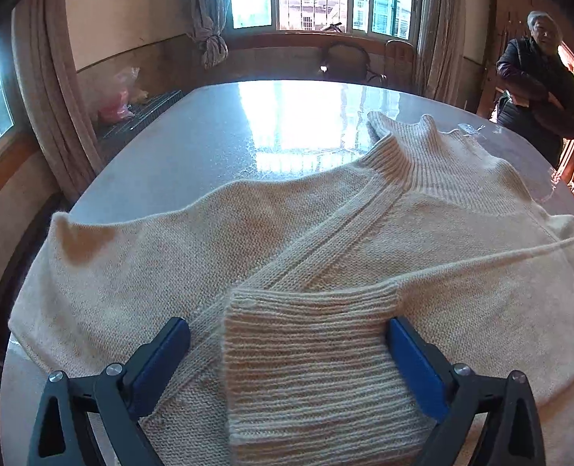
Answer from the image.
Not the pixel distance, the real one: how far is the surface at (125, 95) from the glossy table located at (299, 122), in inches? 64.3 in
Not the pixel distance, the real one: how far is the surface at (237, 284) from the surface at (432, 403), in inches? 4.4 in
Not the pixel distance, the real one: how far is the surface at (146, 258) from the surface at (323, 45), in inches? 101.8 in
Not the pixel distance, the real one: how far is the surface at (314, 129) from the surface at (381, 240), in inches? 8.0 in
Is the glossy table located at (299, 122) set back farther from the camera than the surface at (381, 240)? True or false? true
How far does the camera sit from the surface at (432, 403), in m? 0.057 m
